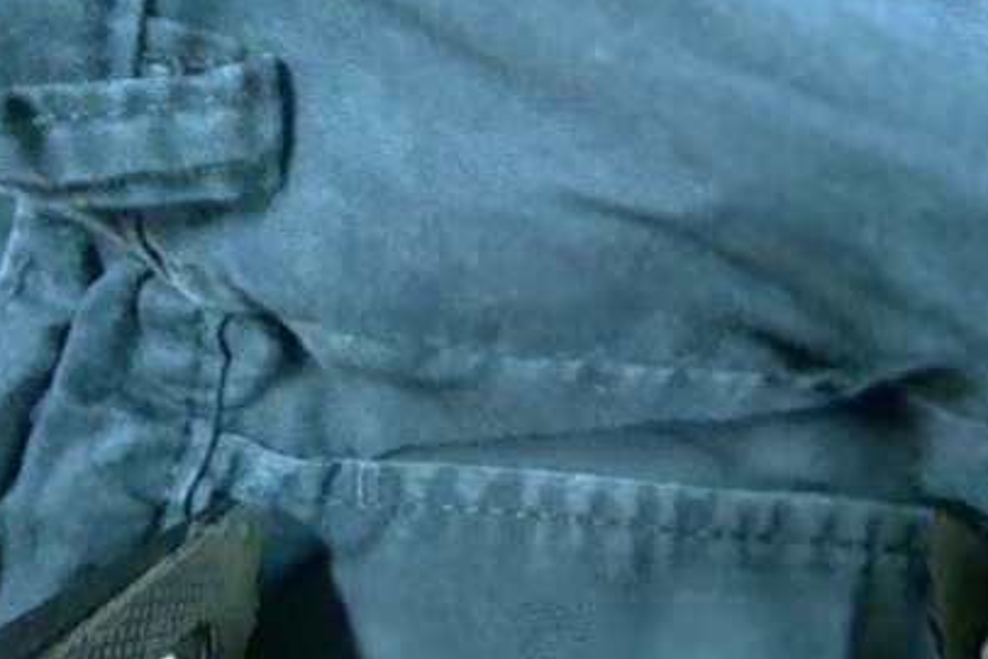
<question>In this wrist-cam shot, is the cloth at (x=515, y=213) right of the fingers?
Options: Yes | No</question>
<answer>No</answer>
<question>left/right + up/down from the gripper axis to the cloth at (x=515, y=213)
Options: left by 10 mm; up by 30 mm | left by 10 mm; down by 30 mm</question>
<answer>left by 10 mm; up by 30 mm</answer>
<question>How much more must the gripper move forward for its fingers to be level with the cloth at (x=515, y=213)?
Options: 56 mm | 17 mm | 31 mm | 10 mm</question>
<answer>31 mm</answer>
